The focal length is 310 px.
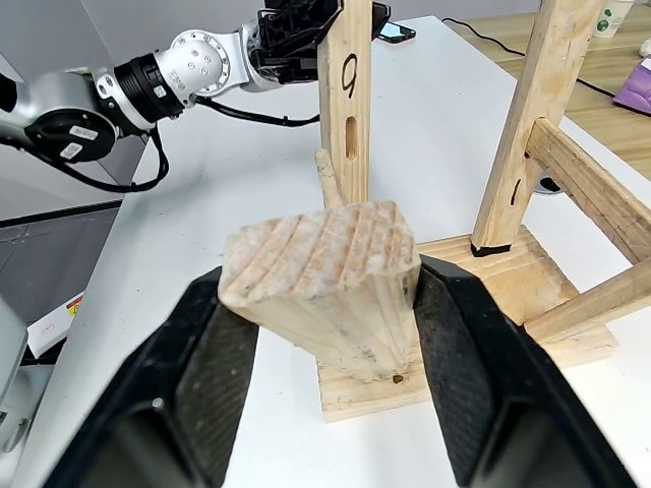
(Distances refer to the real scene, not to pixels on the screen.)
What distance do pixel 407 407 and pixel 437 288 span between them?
8.17 inches

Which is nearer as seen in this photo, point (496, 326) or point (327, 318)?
point (496, 326)

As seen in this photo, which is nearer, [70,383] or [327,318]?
[327,318]

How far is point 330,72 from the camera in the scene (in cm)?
19.5

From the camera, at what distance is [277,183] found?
1.502 feet

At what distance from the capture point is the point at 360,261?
73 millimetres

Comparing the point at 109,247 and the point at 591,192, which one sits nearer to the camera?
the point at 591,192

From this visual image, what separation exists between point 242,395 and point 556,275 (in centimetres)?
29.3

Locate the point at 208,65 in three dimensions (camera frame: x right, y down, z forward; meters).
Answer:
(-0.120, -0.185, 0.300)

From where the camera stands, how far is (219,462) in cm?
6.6

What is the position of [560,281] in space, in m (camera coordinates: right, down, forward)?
(0.198, 0.022, 0.267)

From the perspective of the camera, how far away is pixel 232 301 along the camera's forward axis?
6.9cm

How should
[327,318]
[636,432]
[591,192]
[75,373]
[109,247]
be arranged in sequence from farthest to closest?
[109,247] > [75,373] > [636,432] > [591,192] > [327,318]

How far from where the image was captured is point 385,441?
23.4 centimetres

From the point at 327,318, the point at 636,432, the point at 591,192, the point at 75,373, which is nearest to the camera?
the point at 327,318

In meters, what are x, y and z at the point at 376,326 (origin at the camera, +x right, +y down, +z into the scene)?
(0.014, 0.022, 0.097)

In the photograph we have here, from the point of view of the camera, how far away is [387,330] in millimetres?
103

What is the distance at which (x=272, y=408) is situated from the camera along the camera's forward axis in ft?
0.841

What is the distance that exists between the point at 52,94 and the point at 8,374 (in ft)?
0.761

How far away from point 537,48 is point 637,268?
0.131 m

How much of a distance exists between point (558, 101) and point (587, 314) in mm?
134

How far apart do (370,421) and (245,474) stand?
3.96 inches

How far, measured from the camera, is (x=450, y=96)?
0.585m
